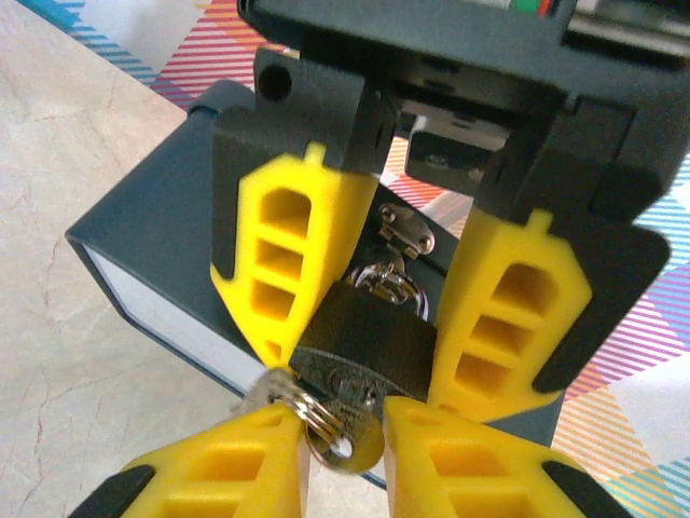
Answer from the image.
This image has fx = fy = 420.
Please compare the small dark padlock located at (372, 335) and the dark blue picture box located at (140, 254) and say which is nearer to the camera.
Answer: the small dark padlock
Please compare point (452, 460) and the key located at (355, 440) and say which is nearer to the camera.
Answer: point (452, 460)
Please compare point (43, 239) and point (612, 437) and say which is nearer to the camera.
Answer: point (43, 239)
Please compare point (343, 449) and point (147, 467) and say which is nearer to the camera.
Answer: point (147, 467)
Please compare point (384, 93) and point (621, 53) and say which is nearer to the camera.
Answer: point (621, 53)
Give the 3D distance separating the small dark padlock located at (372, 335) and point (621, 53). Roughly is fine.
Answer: 67 millimetres
